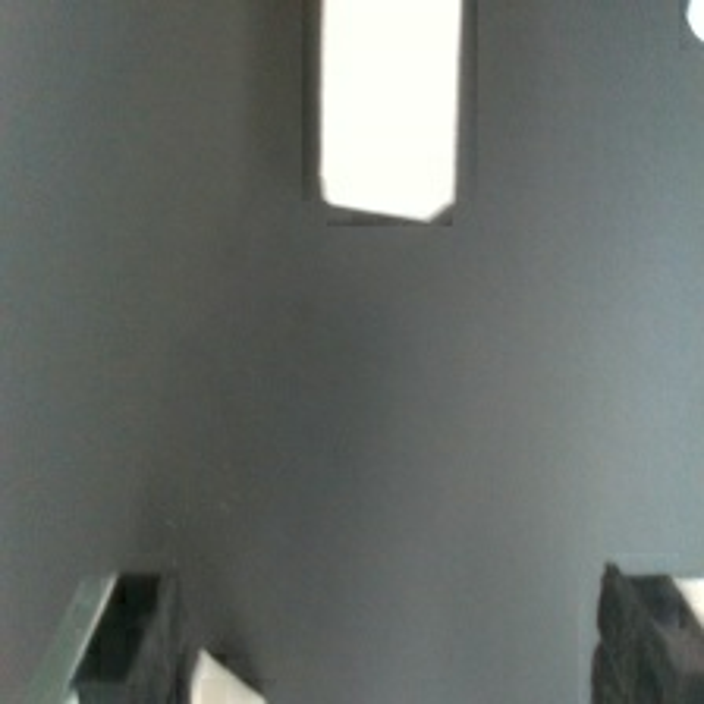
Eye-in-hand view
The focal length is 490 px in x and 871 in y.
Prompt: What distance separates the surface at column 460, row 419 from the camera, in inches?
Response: 6.0 in

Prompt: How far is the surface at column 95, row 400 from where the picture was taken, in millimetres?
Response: 147 mm

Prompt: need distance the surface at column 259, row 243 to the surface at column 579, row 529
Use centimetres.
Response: 11.1 cm

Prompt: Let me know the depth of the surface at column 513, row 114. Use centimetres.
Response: 15.0 cm

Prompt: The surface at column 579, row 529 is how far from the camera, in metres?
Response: 0.157 m

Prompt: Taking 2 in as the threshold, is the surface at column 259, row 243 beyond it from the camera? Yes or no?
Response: yes

